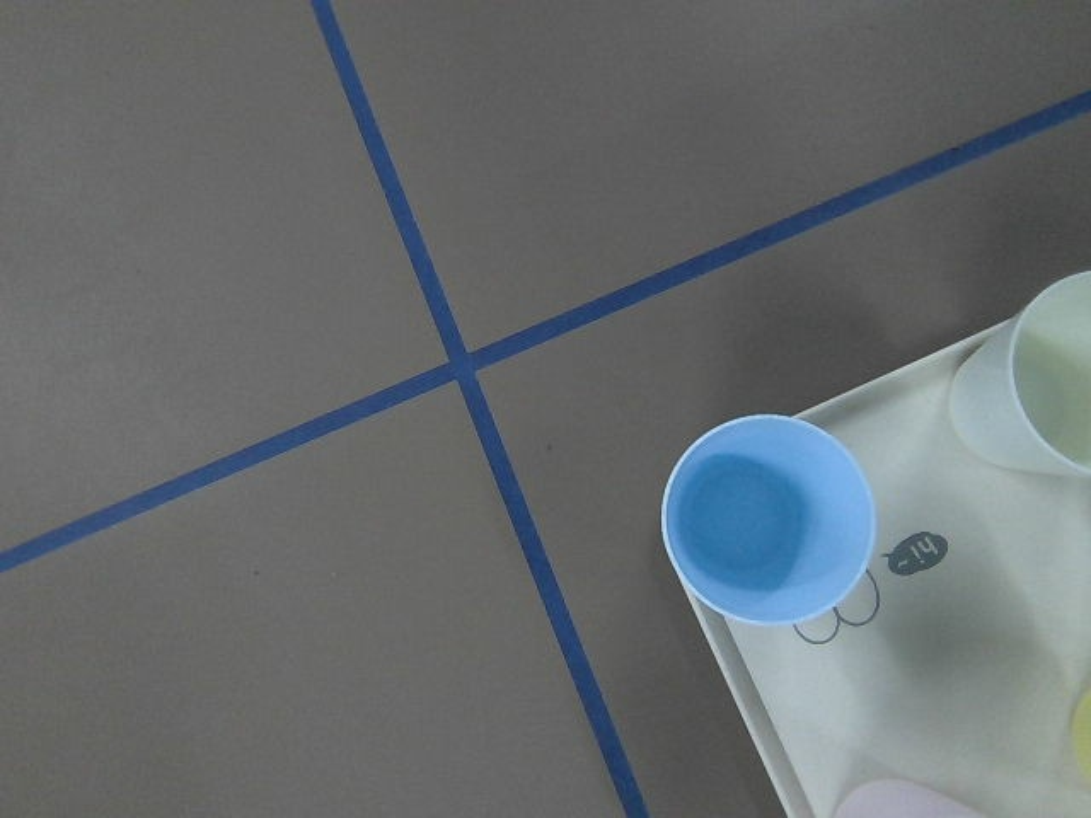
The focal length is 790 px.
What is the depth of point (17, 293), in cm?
43.2
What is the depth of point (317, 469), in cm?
40.0
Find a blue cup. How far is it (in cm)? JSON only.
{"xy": [767, 498], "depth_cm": 36.6}
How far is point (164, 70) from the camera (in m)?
0.44
